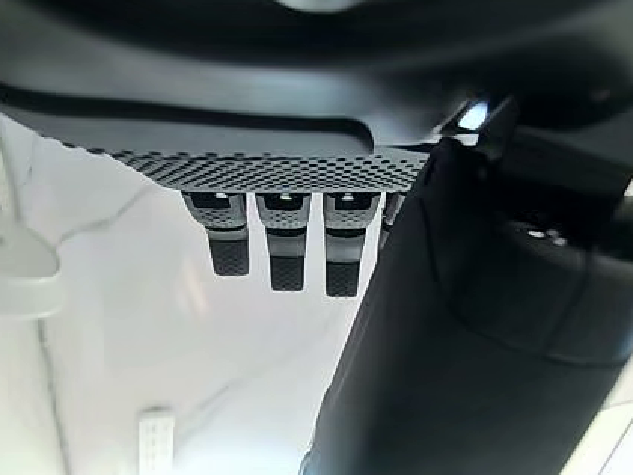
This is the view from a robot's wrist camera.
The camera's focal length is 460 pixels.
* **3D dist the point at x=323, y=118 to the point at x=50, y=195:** 68.1 centimeters
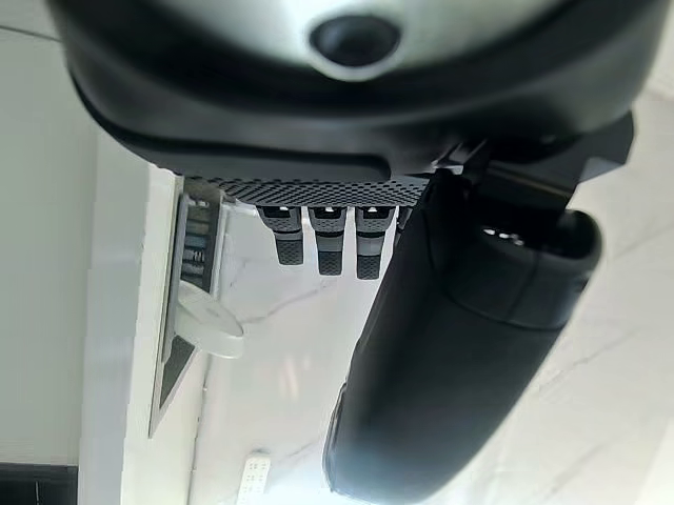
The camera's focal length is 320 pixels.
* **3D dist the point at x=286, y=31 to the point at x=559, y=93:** 3.8 centimeters
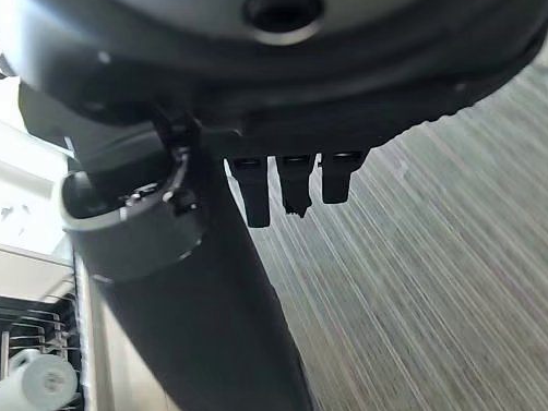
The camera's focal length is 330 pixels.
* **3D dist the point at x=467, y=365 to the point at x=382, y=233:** 29.0 centimeters
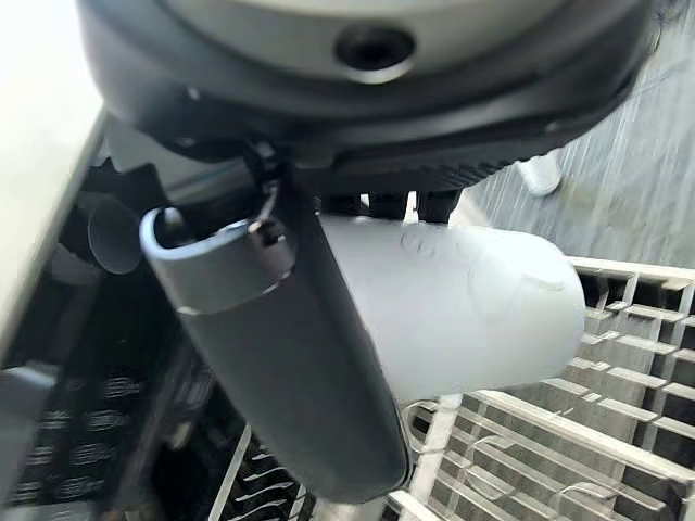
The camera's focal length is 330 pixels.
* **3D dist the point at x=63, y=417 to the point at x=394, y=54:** 25.6 centimeters
